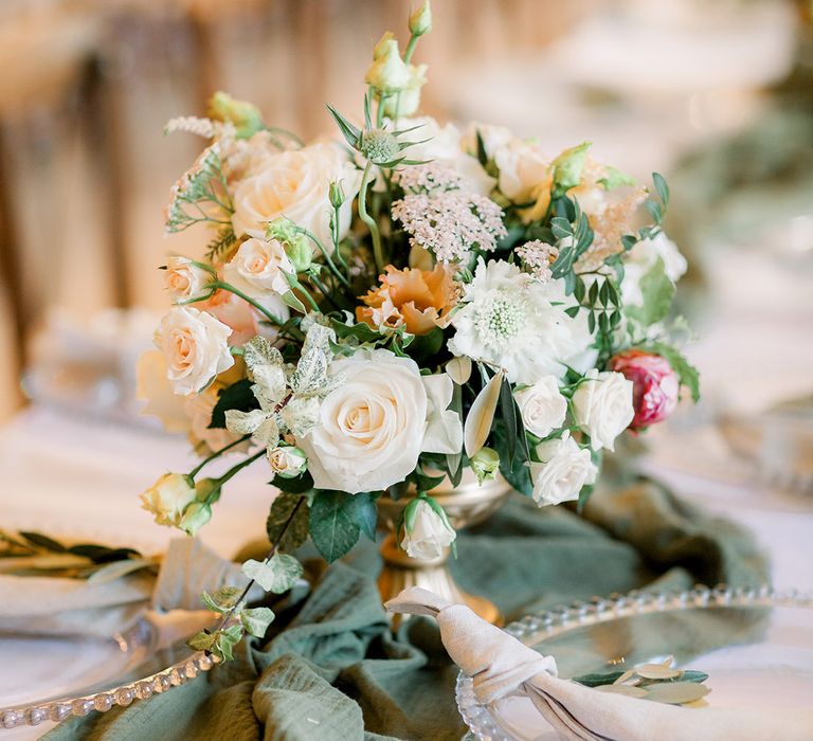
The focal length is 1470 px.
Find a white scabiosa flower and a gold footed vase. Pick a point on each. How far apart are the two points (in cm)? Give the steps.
White scabiosa flower: at (515, 324), depth ≈ 83.6 cm
Gold footed vase: at (437, 568), depth ≈ 101.6 cm
Difference across the image ≈ 16.9 cm
Depth difference = 101.6 - 83.6 = 18.0 cm
Total distance = sqrt(difference across the image^2 + depth difference^2) = sqrt(16.9^2 + 18.0^2) = 24.7 cm
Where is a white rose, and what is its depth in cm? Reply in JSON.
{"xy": [368, 423], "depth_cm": 82.7}
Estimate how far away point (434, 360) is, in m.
0.889
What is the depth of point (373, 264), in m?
0.918
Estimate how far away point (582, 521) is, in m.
1.166
